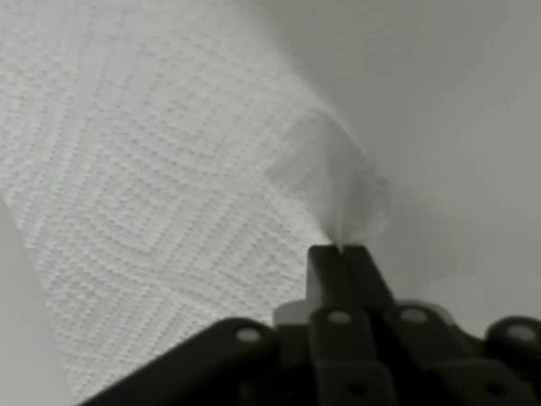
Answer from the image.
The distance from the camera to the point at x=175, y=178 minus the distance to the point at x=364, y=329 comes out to 0.055 m.
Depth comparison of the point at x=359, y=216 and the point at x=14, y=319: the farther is the point at x=14, y=319.
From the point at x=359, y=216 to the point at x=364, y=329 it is 0.060 m.
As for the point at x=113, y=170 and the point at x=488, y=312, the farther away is the point at x=488, y=312.
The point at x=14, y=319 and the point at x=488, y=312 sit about 0.178 m from each other.
